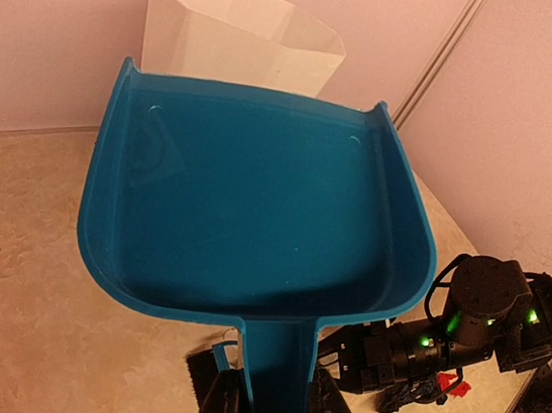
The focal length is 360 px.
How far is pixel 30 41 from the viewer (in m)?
0.379

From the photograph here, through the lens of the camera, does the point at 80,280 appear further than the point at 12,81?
No

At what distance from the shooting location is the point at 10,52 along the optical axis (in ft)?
1.216

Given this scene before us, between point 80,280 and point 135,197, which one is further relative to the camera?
point 80,280

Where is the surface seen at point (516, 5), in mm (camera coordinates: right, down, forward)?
(597, -497, 644)

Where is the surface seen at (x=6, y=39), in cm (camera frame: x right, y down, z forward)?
(-36.9, -23.1, 35.3)

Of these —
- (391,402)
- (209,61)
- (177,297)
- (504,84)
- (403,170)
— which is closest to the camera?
(177,297)

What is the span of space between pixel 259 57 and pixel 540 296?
344 mm

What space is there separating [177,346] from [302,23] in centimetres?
42.0

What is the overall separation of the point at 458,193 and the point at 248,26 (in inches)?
27.89

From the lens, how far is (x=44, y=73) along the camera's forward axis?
1.407ft

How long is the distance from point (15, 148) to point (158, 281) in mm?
490

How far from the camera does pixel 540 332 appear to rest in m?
0.254

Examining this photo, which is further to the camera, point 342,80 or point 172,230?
point 342,80

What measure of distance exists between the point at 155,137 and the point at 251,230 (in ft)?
0.171

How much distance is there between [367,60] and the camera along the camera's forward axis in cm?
74.7

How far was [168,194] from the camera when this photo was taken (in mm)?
124

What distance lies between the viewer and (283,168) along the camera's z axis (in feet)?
0.462

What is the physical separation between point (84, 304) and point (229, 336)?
0.556 ft

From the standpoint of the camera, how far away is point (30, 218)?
1.238 feet

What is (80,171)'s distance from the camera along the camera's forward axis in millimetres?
460

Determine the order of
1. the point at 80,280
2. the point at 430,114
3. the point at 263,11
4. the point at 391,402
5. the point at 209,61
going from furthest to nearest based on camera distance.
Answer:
the point at 430,114 > the point at 263,11 > the point at 391,402 > the point at 80,280 > the point at 209,61

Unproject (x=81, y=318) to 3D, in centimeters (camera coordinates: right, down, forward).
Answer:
(-20.8, 12.0, 33.0)
